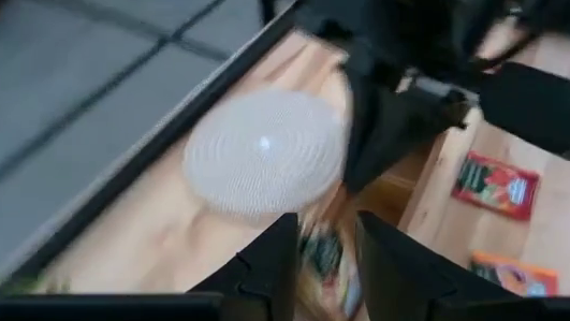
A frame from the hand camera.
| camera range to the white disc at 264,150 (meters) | 0.42 |
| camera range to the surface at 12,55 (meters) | 2.14 |
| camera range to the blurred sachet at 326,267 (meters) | 0.26 |
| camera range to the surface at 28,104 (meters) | 1.85 |
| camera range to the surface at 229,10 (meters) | 2.14 |
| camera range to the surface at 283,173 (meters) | 0.39 |
